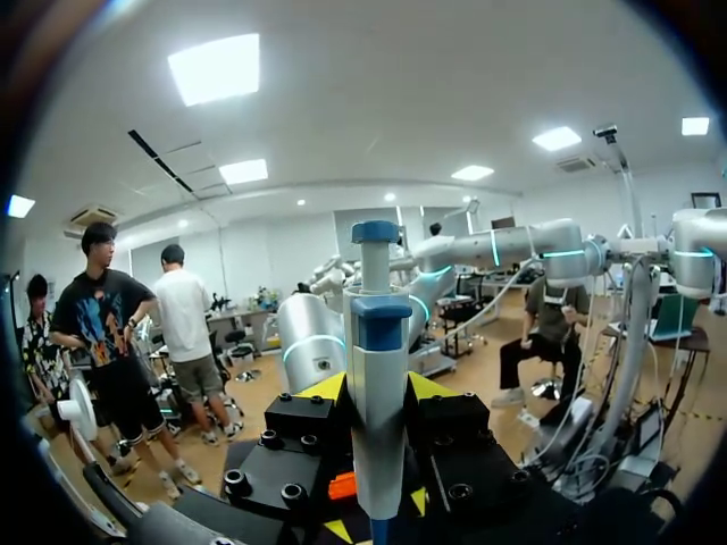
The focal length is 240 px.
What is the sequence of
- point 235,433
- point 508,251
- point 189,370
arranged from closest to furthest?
point 508,251 < point 189,370 < point 235,433

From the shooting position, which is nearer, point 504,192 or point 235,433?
point 235,433

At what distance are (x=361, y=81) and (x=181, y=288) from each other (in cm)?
200.2

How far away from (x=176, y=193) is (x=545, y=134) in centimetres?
496.4

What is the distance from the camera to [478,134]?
233.7 centimetres

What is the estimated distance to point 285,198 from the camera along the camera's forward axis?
373.0cm

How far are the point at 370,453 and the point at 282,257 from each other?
16.979ft

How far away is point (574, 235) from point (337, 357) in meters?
0.62

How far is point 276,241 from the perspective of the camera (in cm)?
478.7

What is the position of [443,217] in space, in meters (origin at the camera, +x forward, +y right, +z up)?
(5.730, 1.729, 1.674)

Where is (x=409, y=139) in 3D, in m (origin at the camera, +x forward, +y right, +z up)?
(2.503, 0.418, 1.743)

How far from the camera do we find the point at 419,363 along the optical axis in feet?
7.42

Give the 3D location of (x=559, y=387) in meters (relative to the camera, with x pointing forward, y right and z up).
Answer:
(1.485, 1.594, -0.895)

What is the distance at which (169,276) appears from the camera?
123.1 centimetres

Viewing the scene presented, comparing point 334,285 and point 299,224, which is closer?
point 334,285

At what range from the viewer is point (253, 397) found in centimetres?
217.0

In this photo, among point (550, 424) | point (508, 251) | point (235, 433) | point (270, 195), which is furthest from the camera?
point (270, 195)

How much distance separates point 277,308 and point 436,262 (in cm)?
361.7

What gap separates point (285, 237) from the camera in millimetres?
4867

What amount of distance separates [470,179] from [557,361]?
13.522 feet

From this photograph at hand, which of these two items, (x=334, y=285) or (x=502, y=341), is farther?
(x=502, y=341)

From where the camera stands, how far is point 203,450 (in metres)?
1.25

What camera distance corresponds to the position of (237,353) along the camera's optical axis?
2.64 metres
